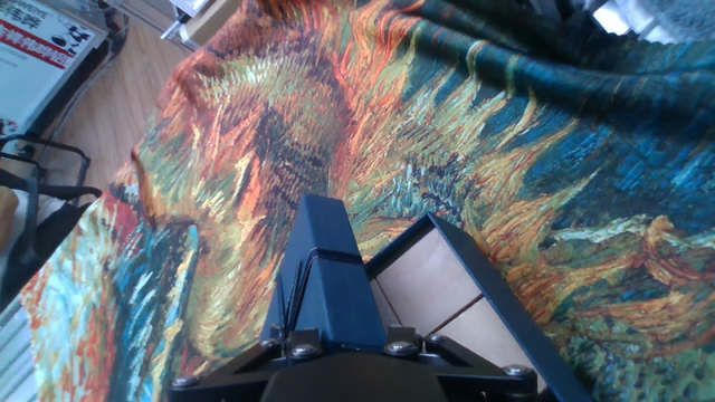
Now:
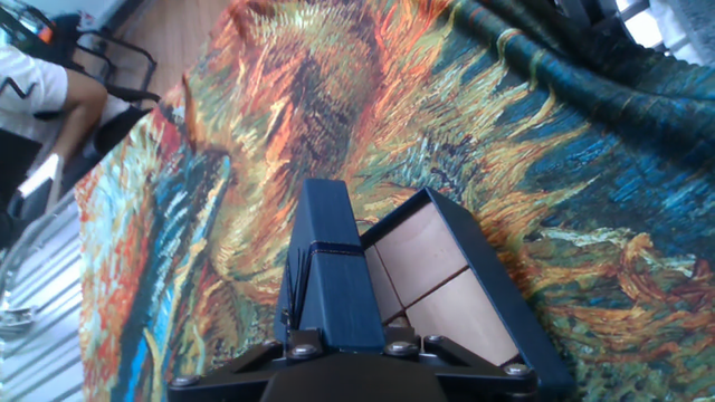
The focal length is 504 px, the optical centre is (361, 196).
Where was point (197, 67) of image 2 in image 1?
[146, 140]
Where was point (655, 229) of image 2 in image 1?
[671, 209]
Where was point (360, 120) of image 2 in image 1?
[335, 160]
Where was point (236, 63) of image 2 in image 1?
[189, 129]
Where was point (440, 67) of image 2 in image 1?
[410, 93]
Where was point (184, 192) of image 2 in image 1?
[149, 273]
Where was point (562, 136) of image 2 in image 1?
[552, 137]
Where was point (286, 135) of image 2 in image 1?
[257, 191]
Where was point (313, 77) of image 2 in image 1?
[276, 127]
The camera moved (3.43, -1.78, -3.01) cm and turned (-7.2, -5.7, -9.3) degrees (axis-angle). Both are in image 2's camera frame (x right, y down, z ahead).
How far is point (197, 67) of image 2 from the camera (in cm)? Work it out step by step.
In image 1: (146, 140)
Lens distortion: small
Without the rotation = (146, 140) rotated by (7.2, 5.7, 9.3) degrees = (215, 48)
Disparity in y = 48 - 67 = -19 px
Pixels from centre = 48 - 196 = -148 px
Depth = (focal length · move down - pixels from centre · move ahead) / disparity = (504 · (-1.78) - (-148) · (-3.01)) / (-19) = (-897.12 - 445.48) / (-19) = -1342.6 / (-19) = 70.7 cm
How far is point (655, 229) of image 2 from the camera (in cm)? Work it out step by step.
In image 1: (671, 209)
Lens distortion: small
Without the rotation = (671, 209) rotated by (7.2, 5.7, 9.3) degrees = (743, 202)
Disparity in x = 743 - 655 = 88 px
Pixels from centre = 743 - 361 = 382 px
Depth = (focal length · move right - pixels from centre · move ahead) / disparity = (504 · 3.43 - 382 · (-3.01)) / 88 = (1728.72 - (-1149.82)) / 88 = 2878.54 / 88 = 32.7 cm
